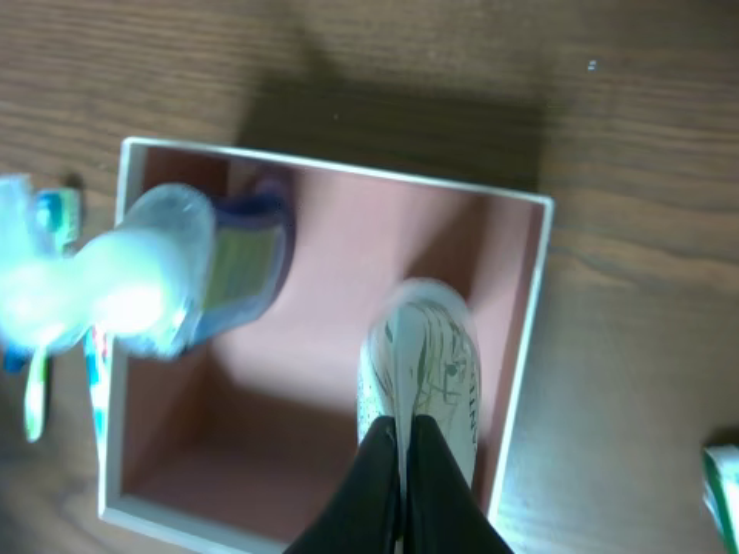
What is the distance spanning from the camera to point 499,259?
284 mm

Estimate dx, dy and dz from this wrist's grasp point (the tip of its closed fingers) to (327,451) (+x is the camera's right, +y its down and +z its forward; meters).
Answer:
(-0.032, 0.078, 0.230)

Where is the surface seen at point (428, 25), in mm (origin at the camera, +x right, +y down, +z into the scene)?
(34, -143, 280)

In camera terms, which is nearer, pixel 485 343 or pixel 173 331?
pixel 173 331

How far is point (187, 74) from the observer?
31.8cm

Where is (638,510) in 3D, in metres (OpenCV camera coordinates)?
(0.159, 0.138, 0.284)

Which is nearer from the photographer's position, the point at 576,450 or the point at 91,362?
the point at 576,450

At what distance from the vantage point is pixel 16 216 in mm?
162

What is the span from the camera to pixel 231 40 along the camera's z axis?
309 mm

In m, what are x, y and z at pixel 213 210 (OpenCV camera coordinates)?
(-0.069, -0.030, 0.227)

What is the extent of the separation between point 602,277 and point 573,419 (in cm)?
8.5

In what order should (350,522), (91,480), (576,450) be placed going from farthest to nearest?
(91,480) > (576,450) > (350,522)

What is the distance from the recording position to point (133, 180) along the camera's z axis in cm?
23.8

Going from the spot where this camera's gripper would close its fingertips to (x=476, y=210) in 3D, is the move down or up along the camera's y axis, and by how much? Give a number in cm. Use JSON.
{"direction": "up", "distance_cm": 7.3}

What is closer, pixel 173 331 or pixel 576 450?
pixel 173 331

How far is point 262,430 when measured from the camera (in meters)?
0.334

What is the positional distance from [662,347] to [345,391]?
0.188 metres

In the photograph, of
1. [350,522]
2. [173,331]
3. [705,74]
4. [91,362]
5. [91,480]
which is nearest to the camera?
[350,522]

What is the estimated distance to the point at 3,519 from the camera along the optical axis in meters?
0.400

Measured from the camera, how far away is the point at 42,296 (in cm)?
16.8

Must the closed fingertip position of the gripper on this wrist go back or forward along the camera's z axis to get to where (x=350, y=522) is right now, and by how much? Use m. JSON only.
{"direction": "back", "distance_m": 0.033}

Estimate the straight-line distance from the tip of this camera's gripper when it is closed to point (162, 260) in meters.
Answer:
0.149

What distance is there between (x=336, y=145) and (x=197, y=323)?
5.32 inches

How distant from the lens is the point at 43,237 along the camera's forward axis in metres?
0.167

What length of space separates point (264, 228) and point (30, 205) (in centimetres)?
11.9

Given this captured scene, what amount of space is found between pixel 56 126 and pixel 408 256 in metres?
0.255

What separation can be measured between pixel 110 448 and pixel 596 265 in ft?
0.902
